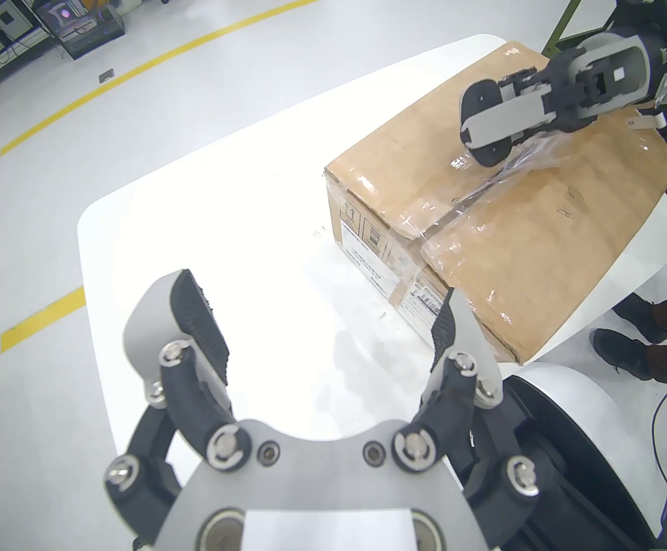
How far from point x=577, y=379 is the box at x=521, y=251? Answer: 64.7 cm
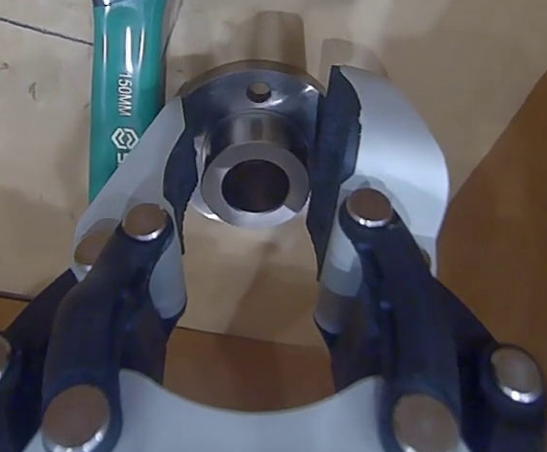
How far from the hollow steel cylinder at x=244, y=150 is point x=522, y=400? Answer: 7.6 cm
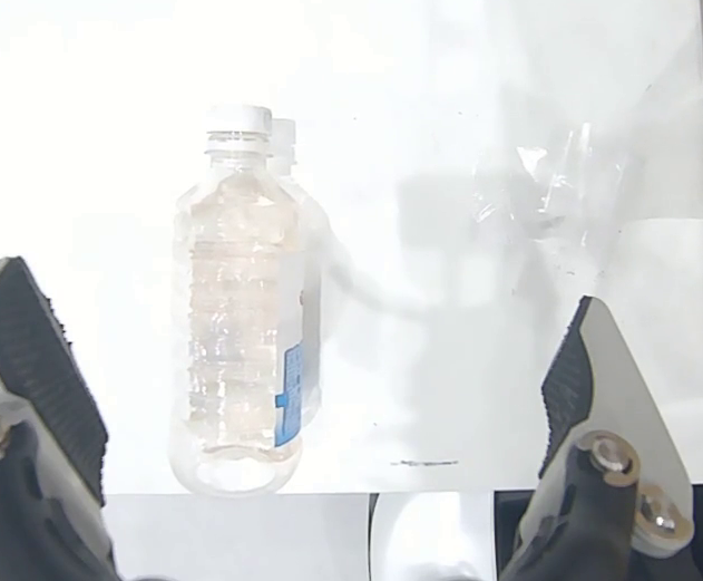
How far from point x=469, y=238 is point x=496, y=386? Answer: 8.3 cm
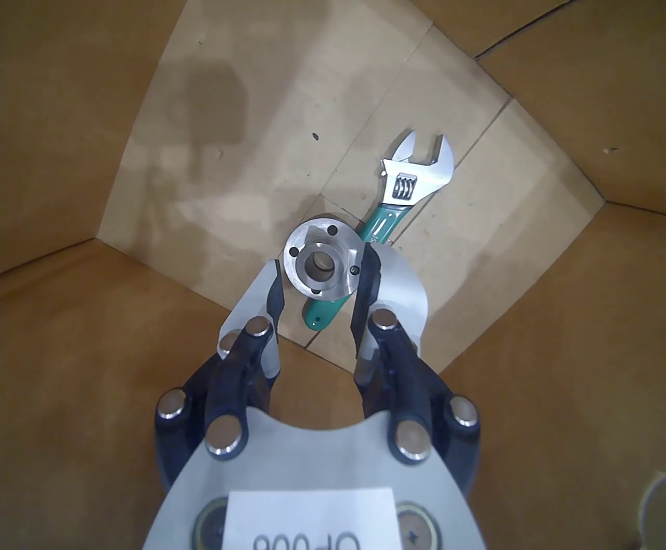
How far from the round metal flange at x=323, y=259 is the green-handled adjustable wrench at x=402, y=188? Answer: 6.8 cm
